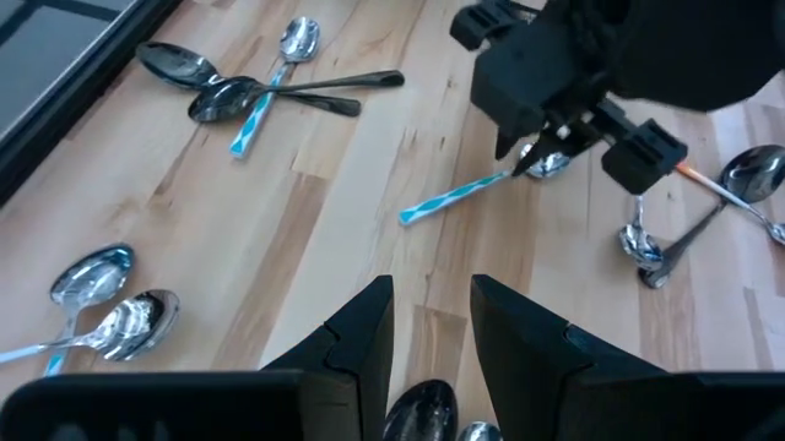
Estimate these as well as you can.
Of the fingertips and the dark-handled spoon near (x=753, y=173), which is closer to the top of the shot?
The dark-handled spoon near (x=753, y=173) is nearer the top of the shot than the fingertips.
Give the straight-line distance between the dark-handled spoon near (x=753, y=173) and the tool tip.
Something like 40.5 cm.
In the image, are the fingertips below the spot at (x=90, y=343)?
No.
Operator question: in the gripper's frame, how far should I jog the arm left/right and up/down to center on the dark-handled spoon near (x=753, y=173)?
It's 31.3 cm to the right and 2.3 cm down.
